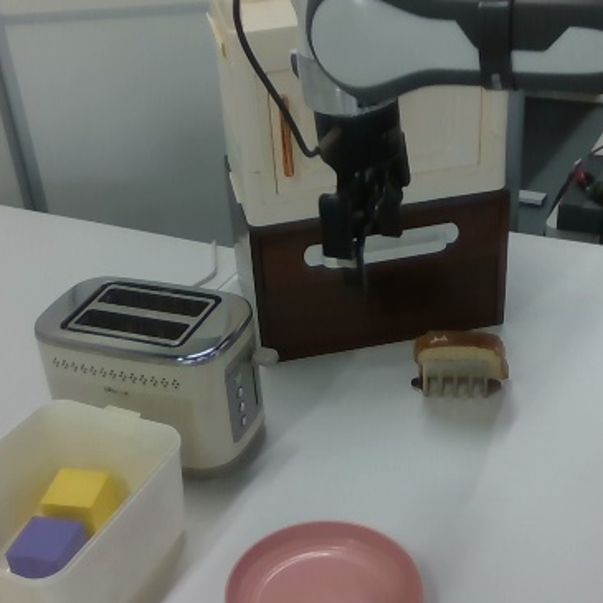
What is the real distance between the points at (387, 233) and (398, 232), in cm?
1.3
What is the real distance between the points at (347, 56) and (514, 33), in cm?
11.6
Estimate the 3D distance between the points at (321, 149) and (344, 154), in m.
0.029
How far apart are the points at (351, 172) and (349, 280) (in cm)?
10.4
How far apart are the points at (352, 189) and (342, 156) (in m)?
0.031
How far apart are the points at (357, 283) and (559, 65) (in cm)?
33.4
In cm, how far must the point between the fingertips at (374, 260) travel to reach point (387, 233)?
4.4
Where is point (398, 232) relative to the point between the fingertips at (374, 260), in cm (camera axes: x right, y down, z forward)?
2.7, -2.9, 2.1
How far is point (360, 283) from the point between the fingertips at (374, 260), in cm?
5.0
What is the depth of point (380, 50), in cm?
68.1
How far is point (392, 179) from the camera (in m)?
0.936
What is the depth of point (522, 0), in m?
0.630
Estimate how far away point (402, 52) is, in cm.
67.7
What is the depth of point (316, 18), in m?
0.698
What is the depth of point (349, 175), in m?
0.882
